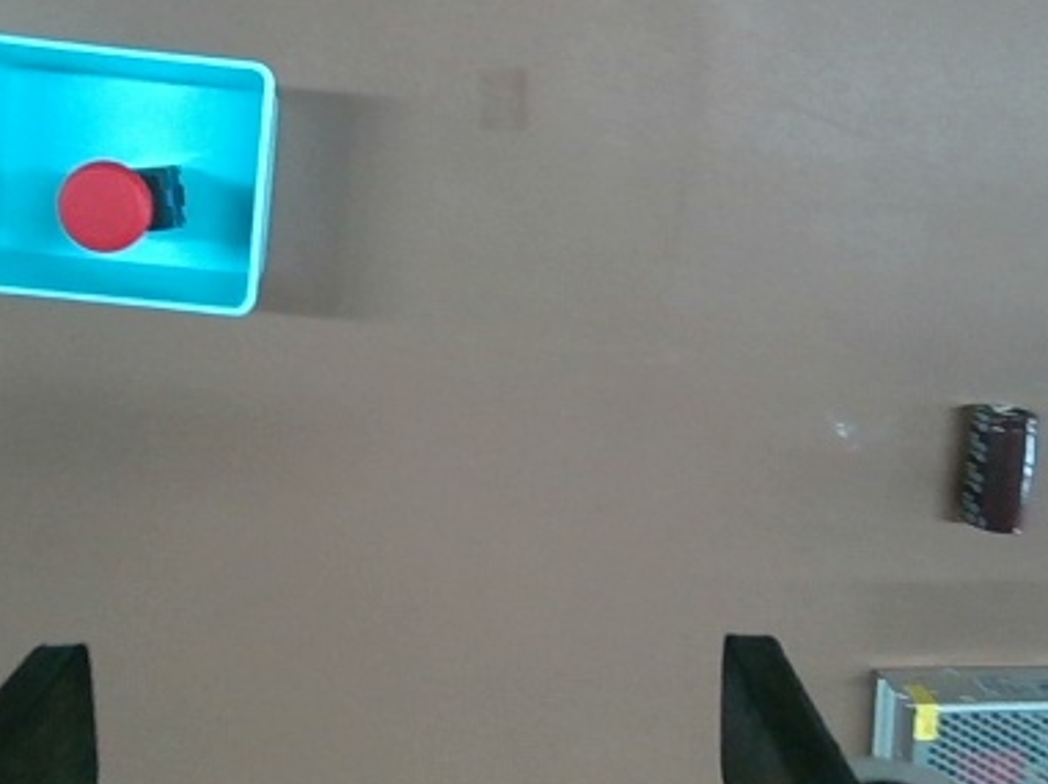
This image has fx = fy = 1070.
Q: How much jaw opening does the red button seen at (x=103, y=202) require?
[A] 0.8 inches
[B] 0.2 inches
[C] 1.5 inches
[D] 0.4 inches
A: [C] 1.5 inches
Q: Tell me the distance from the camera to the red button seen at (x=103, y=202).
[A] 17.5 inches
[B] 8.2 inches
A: [A] 17.5 inches
